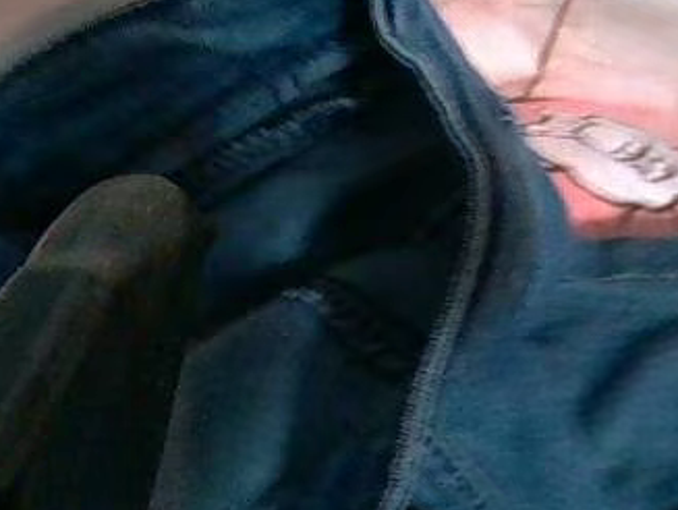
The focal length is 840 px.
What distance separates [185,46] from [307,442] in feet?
0.295

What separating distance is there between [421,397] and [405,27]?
78mm

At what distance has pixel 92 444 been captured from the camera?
0.069m

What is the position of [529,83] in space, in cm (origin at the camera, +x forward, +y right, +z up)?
(30.4, 7.1, 6.4)

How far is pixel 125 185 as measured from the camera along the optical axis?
0.305 feet

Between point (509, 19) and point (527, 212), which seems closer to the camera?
point (527, 212)

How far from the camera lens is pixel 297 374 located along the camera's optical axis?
0.551 feet

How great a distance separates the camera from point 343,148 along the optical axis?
19.5 centimetres

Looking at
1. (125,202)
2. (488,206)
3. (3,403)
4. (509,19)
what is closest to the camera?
(3,403)

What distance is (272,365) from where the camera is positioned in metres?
0.169

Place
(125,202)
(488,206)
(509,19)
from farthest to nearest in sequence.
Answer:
1. (509,19)
2. (488,206)
3. (125,202)

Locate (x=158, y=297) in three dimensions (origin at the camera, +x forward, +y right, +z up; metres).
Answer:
(0.081, -0.017, -0.004)

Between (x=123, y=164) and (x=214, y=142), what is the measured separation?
2.1cm

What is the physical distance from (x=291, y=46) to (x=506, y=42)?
4.72 inches

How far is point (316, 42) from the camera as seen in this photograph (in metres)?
0.193

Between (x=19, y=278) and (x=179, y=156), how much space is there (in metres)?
0.118

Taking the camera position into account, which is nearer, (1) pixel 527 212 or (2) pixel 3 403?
(2) pixel 3 403

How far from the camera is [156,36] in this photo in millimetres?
186

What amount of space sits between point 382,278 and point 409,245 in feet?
0.035

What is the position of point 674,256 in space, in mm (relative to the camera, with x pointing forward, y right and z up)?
(235, 96, 0)

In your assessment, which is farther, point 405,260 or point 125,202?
point 405,260

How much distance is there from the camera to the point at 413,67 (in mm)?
170

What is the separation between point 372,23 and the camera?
0.571 ft
